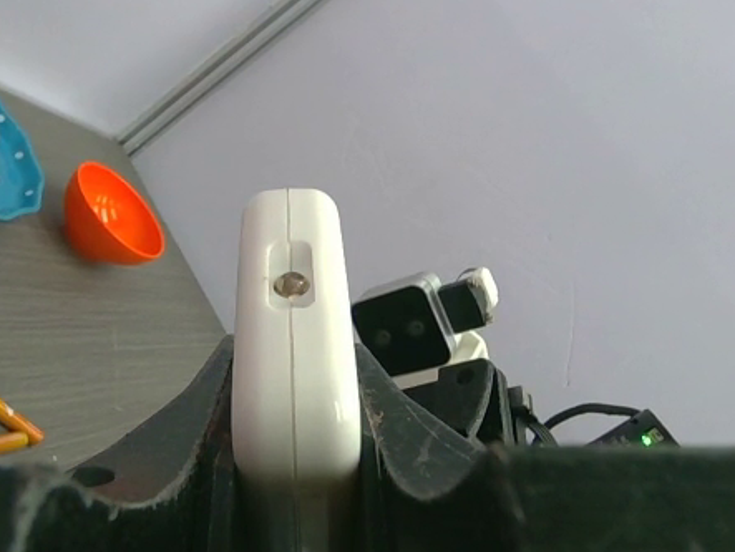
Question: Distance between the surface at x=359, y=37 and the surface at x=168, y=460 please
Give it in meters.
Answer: 0.845 m

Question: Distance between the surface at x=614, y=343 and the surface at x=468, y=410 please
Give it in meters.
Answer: 0.549 m

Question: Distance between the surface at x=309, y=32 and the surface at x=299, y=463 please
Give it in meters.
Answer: 0.874 m

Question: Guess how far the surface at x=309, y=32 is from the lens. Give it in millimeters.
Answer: 875 mm

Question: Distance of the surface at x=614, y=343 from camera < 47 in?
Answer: yes

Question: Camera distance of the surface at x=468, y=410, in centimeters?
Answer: 24.6 cm

